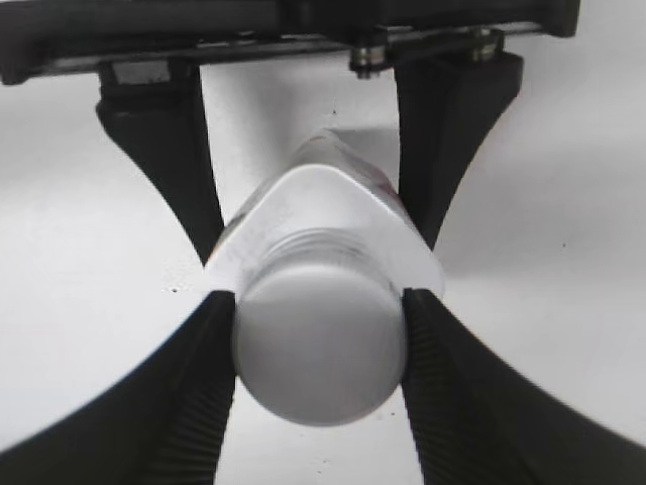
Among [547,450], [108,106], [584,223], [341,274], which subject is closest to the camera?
[547,450]

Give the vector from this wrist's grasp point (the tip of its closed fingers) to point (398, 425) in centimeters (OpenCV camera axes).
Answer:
(3.7, 7.5, 12.7)

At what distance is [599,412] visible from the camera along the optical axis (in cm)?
24.1

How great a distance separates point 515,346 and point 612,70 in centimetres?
12.8

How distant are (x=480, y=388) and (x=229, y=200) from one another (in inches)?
6.64

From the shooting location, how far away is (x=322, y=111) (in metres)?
0.22

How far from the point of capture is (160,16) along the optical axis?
11.6cm

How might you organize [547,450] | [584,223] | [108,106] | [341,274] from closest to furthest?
[547,450], [341,274], [108,106], [584,223]

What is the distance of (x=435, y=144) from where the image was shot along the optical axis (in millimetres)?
154

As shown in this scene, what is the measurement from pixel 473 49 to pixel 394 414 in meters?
0.18

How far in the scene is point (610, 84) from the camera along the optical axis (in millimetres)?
207

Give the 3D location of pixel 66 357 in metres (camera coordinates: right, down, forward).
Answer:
(-0.128, 0.066, 0.246)

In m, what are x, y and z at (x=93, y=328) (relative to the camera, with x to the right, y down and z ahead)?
(-0.112, 0.051, 0.241)

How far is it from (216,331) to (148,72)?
7.4cm

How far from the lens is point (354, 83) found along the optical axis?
21.6 centimetres

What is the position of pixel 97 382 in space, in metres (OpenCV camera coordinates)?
(-0.113, 0.079, 0.248)

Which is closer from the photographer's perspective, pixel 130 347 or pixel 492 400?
pixel 492 400

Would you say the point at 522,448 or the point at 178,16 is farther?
the point at 178,16

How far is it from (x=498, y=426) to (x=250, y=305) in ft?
0.19

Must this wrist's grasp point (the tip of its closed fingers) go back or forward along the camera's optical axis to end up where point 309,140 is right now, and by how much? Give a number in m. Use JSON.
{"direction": "forward", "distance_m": 0.094}

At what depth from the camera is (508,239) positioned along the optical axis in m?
0.23

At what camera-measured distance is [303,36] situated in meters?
0.14

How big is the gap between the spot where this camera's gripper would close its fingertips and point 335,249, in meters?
0.02

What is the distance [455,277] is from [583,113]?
8.8 centimetres

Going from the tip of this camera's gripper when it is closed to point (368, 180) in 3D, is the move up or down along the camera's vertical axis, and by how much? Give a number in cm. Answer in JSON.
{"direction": "up", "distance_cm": 3.8}

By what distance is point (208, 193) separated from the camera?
0.475 feet

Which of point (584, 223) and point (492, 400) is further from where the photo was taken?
point (584, 223)
